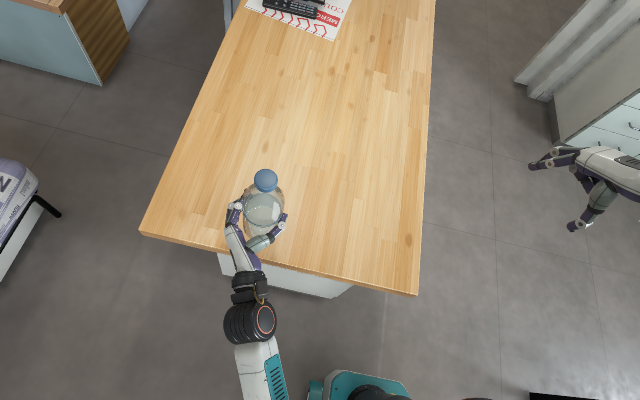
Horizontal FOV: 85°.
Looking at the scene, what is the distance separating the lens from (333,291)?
145.1 cm

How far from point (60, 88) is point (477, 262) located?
241.9cm

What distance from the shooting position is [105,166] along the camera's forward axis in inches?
68.40

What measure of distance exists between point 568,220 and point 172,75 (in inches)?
99.13

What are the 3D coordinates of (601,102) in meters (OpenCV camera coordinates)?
(1.643, -0.569, 2.051)

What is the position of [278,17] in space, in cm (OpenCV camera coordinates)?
(-13.1, -57.8, 111.3)

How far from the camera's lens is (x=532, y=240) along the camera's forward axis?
203.2 cm

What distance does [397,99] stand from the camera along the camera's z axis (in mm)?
1063

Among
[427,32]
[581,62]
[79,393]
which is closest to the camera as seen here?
[427,32]

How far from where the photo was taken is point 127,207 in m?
1.675

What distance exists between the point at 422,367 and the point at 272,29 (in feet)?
5.051

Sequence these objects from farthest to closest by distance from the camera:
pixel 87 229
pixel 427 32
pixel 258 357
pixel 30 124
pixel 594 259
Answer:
pixel 594 259 → pixel 30 124 → pixel 87 229 → pixel 427 32 → pixel 258 357

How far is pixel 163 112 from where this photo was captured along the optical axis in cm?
192.4

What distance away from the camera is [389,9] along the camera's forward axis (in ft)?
4.045

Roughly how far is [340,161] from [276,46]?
0.425 m

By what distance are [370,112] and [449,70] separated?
1796mm

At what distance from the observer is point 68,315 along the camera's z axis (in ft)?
4.749

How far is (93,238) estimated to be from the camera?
1.589 m

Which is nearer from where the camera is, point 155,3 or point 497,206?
point 497,206

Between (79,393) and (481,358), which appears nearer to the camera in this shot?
(79,393)

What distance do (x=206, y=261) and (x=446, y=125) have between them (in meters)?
1.678

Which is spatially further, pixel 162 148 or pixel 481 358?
pixel 162 148

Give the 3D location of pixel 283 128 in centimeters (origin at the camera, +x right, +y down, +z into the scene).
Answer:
(-9.8, -19.2, 94.2)
